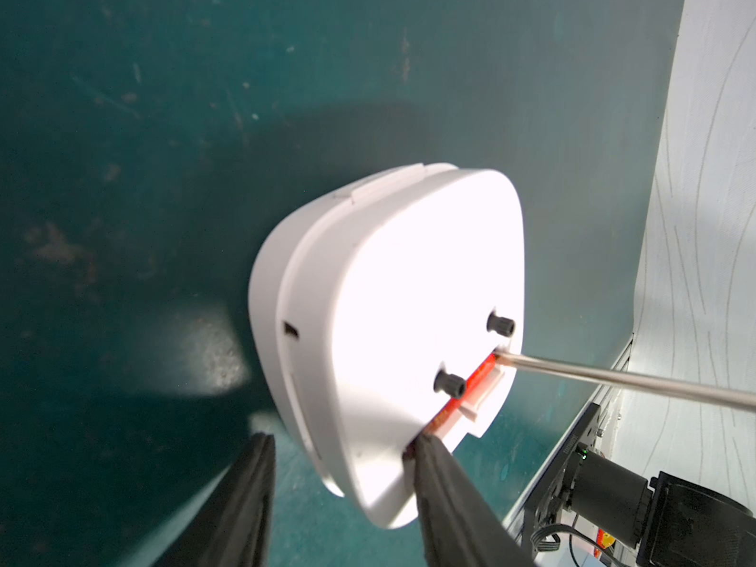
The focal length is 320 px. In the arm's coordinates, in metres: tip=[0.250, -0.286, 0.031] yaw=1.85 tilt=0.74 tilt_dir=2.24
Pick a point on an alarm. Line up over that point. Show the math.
Alarm: at (387, 316)
Where the gripper would land: (346, 454)
Error right in the picture ≈ -0.002 m
Error up in the picture ≈ 0.045 m
Picture right, in the arm's axes = (cos(yaw), sin(yaw)) = (cos(1.85), sin(1.85)) = (-0.276, 0.961)
Picture up, in the arm's axes = (-sin(yaw), cos(yaw)) = (-0.961, -0.276)
Move = error right · picture right + error up · picture up = -0.002 · (-0.276, 0.961) + 0.045 · (-0.961, -0.276) = (-0.043, -0.014) m
Goal = tip + move = (0.250, -0.286) + (-0.043, -0.014) = (0.207, -0.300) m
Length of the move = √((-0.043)² + (-0.014)²) = 0.045 m
Lined up before the move (within 0.02 m)? 0.045 ≥ 0.02, so no
